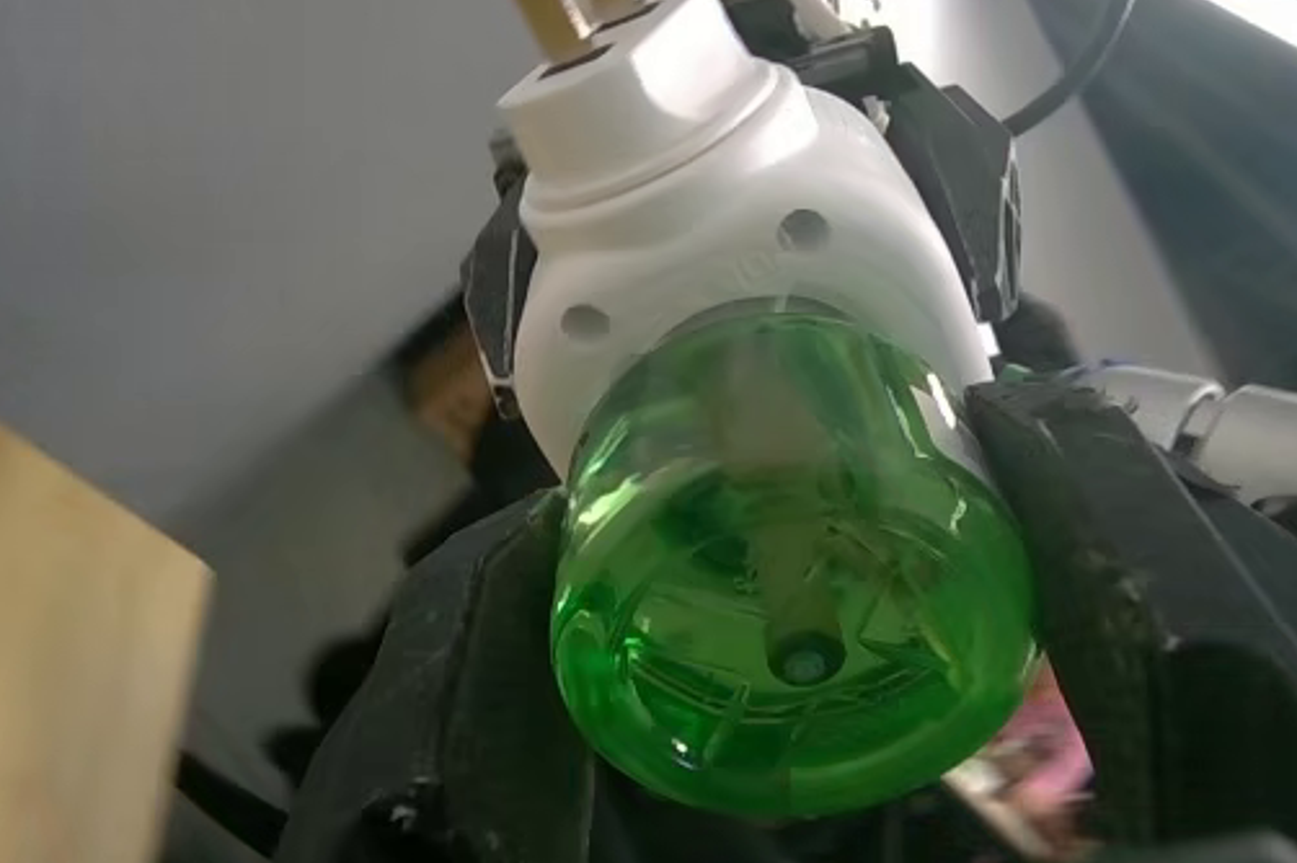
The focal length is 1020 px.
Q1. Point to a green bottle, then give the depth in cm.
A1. (791, 574), 8.4 cm

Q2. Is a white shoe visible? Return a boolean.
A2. false

